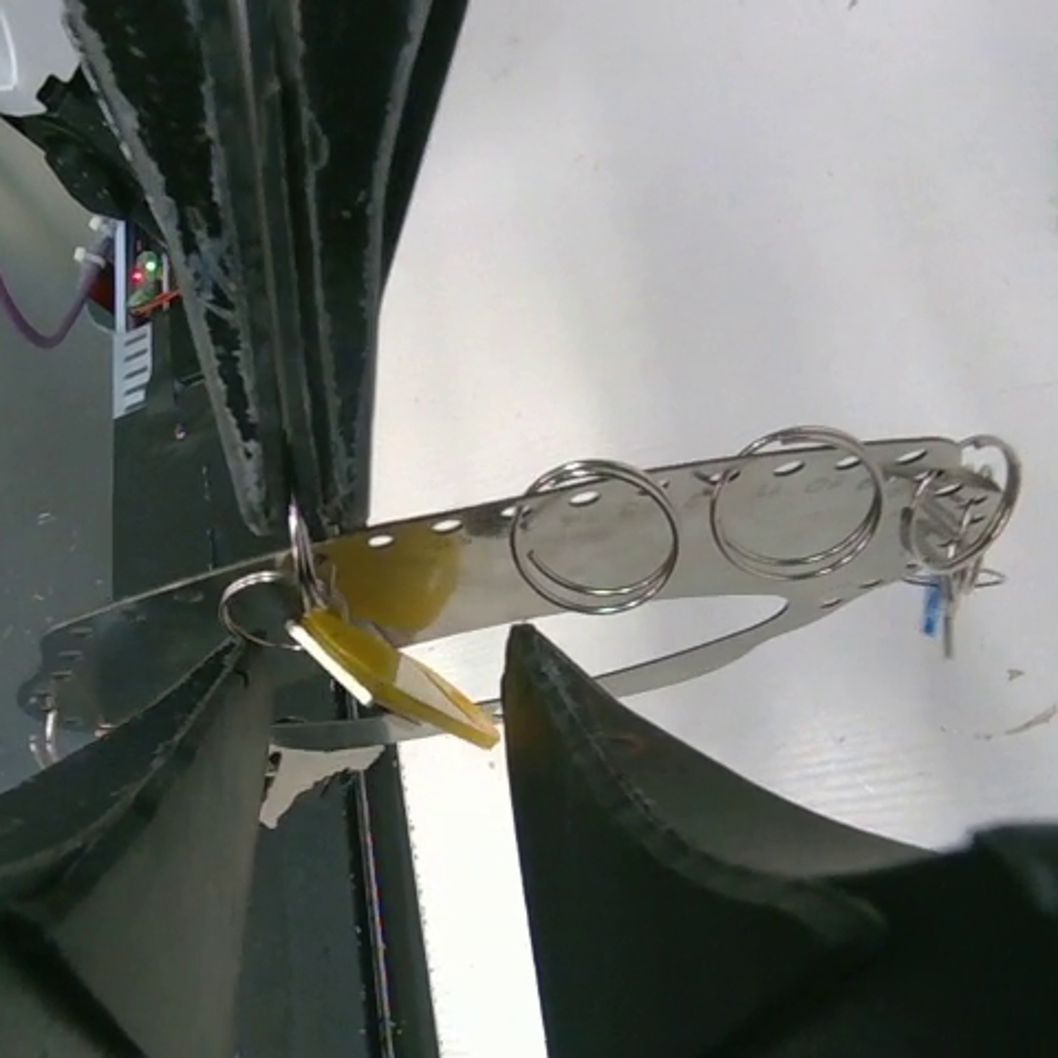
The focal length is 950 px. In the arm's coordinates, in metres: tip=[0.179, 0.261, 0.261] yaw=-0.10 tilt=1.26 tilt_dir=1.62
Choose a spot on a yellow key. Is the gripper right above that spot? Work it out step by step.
Yellow key: pixel (395, 684)
Where the gripper would land: (384, 651)
Error right in the picture ≈ 0.007 m
Error up in the picture ≈ -0.008 m
Picture right, in the arm's axes = (cos(yaw), sin(yaw)) = (cos(-0.10), sin(-0.10)) = (0.995, -0.100)
Picture up, in the arm's axes = (-sin(yaw), cos(yaw)) = (0.100, 0.995)
Move = error right × picture right + error up × picture up = 0.007 × (0.995, -0.100) + (-0.008) × (0.100, 0.995) = (0.006, -0.009) m
New position = tip + move = (0.179, 0.261) + (0.006, -0.009) = (0.185, 0.252) m
Distance to move = √(0.006² + (-0.009)²) = 0.011 m
Lined up (within 0.02 m)? 0.011 < 0.02, so yes
